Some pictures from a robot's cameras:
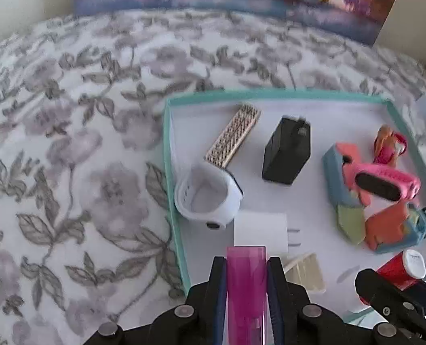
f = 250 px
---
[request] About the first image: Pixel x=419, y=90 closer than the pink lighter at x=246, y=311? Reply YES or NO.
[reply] NO
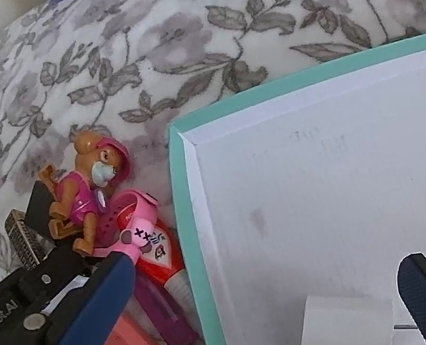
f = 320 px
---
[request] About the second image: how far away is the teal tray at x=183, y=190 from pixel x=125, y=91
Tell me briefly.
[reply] About 12.5 cm.
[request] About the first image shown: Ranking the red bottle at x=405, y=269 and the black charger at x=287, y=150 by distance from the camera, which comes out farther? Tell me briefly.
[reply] The black charger is more distant.
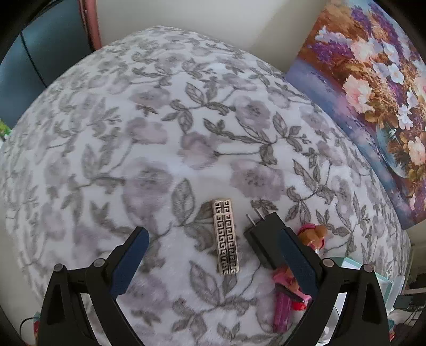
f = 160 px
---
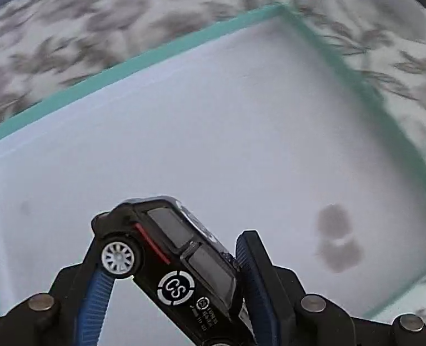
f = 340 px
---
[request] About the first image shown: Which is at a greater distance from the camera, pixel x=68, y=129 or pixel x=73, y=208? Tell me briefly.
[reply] Pixel x=68, y=129 is the more distant one.
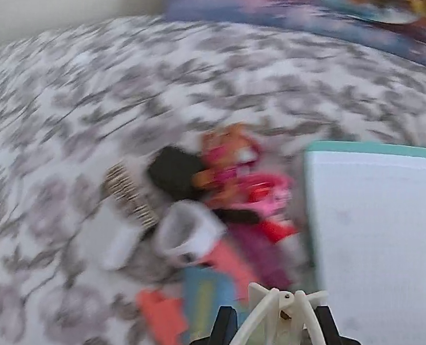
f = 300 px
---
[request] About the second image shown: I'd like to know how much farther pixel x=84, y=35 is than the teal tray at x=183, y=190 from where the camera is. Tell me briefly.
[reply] It's 13.8 cm farther away.
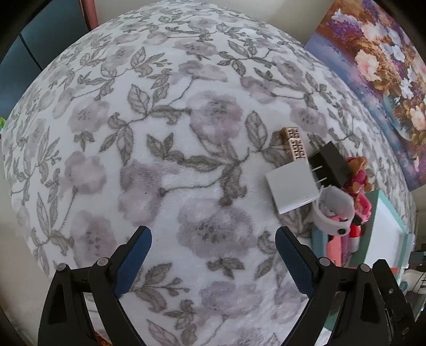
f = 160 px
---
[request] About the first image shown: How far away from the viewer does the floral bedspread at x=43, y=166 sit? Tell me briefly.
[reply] I'd estimate 22.8 cm.
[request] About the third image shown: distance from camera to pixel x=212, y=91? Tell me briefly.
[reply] Somewhere near 24.6 cm.
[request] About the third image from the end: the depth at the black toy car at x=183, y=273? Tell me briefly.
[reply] Roughly 9.7 cm.
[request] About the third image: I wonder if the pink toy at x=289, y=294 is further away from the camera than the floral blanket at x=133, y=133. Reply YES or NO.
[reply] NO
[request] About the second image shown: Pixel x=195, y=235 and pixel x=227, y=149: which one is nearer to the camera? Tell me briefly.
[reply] Pixel x=195, y=235 is nearer the lens.
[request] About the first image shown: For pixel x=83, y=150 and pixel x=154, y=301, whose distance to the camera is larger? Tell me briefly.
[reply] Pixel x=83, y=150 is deeper.
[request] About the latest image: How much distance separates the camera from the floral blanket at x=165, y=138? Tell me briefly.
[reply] 16.1 cm, roughly.
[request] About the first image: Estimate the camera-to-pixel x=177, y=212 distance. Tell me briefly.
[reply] Around 19.7 cm.
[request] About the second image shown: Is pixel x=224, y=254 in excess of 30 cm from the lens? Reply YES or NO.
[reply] NO
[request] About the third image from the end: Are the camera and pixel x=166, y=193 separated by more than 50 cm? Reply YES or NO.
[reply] NO
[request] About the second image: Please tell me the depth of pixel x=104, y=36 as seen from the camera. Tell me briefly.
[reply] Roughly 30.0 cm.
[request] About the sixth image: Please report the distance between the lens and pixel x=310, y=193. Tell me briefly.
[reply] About 12.9 cm from the camera.
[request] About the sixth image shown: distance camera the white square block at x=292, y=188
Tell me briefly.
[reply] About 13.6 cm from the camera.
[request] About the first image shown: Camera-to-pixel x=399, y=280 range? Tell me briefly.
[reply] Roughly 10.6 cm.
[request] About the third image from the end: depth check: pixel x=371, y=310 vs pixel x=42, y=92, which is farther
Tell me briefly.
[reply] That's pixel x=42, y=92.
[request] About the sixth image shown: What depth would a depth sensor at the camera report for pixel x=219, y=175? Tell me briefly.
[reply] Maybe 16.1 cm.
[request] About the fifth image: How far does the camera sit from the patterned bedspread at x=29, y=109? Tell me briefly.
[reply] The patterned bedspread at x=29, y=109 sits about 39.4 cm away.
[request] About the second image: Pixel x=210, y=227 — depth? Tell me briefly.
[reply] Roughly 18.9 cm from the viewpoint.
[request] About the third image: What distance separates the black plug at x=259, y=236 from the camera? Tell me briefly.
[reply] Estimated at 15.5 cm.
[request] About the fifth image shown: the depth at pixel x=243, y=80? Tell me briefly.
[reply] About 36.4 cm from the camera.
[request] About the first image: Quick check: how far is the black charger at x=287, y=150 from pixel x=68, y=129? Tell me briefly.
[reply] I get 23.8 cm.
